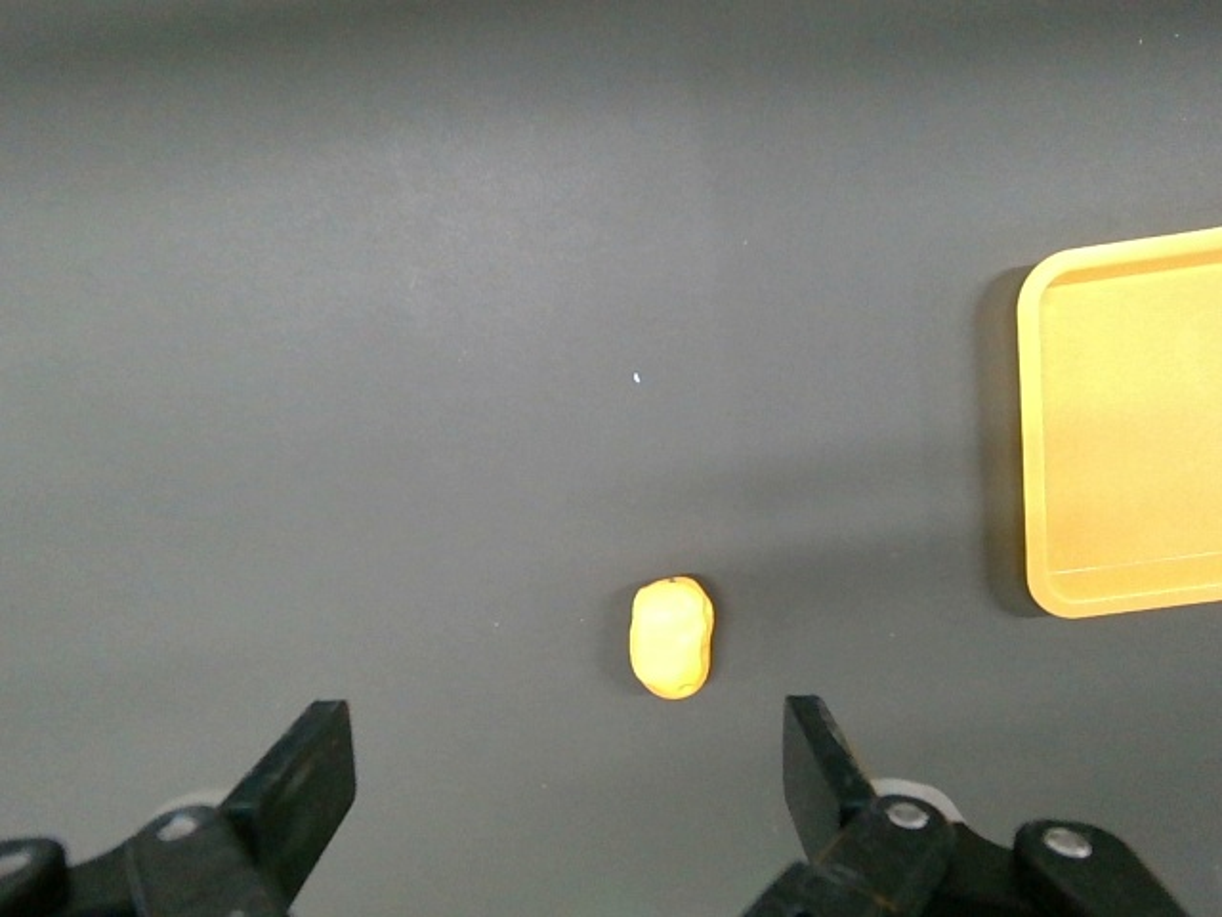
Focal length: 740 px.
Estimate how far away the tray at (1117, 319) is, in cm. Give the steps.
Physical size ≈ 25.2 cm
Edges: (1119, 243), (1119, 610)
Apparent size = 610 - 243 = 367 px
Depth = focal length · physical size / apparent size = 740 · 25.2 / 367 = 50.8 cm
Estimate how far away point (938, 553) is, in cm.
54.6
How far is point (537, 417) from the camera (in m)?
0.536
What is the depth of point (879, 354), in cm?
52.2
